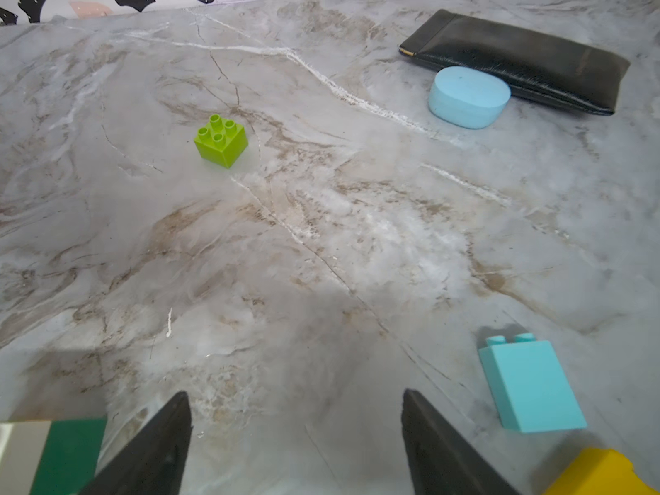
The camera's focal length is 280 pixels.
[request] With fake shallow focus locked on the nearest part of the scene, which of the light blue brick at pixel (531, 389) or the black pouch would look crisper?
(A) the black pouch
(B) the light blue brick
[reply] B
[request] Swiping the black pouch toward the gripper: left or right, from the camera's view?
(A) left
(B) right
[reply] A
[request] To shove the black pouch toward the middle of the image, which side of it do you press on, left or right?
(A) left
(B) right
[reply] B
